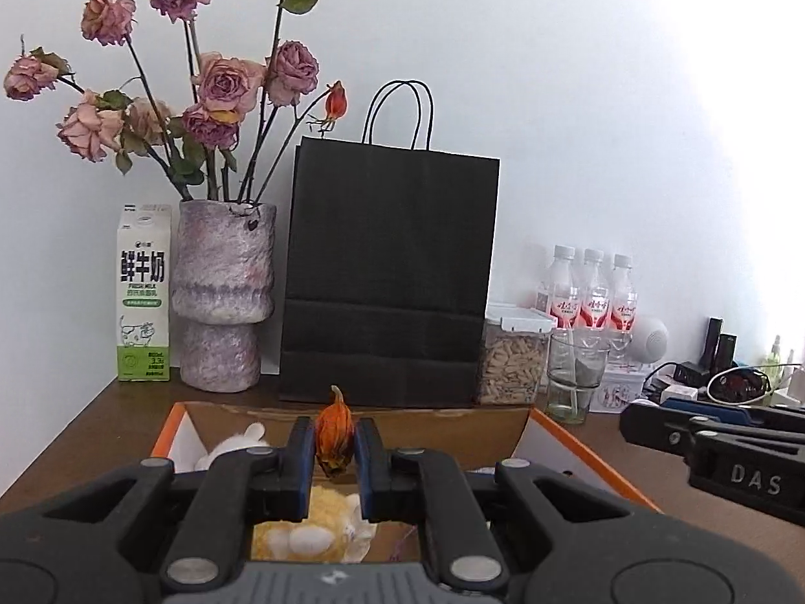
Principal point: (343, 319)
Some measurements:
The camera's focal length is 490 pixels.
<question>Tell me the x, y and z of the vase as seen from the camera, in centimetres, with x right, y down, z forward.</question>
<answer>-13.2, -3.7, 55.7</answer>
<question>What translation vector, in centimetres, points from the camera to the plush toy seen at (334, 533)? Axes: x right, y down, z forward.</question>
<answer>-0.1, 12.9, 25.9</answer>
